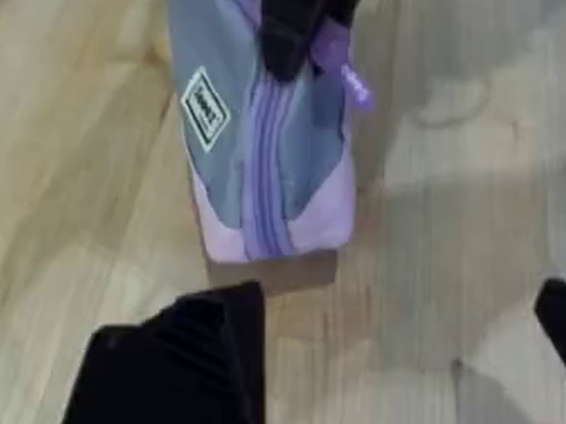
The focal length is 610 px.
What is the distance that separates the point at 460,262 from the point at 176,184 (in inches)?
6.42

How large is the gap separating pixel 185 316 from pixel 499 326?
0.641 feet

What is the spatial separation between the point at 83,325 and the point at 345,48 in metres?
0.19

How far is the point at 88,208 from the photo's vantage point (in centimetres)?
34.4

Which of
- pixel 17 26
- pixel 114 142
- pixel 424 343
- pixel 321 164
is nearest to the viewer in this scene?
pixel 321 164

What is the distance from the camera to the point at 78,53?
15.97 inches

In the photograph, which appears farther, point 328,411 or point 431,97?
point 431,97

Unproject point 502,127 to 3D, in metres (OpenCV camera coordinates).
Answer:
(0.132, -0.050, 0.379)

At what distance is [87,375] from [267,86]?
131 mm

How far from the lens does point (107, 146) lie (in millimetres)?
367

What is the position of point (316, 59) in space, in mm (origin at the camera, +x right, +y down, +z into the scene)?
(13, -57, 239)

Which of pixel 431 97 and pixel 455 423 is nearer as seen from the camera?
pixel 455 423

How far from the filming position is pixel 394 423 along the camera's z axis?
11.25 inches

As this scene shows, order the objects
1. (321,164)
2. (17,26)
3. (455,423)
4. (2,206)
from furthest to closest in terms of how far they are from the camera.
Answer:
(17,26), (2,206), (455,423), (321,164)

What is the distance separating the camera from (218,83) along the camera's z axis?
26.0 cm

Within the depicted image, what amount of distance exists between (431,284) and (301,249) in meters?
0.09

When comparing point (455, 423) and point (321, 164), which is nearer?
point (321, 164)

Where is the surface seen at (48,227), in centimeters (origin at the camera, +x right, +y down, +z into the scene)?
(-13.1, 0.9, 33.8)

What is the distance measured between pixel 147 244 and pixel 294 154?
0.397 feet

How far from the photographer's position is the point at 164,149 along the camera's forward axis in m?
0.37

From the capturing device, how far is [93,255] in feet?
1.08

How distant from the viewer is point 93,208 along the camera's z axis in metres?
0.34

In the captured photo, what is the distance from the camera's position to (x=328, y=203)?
26.2cm
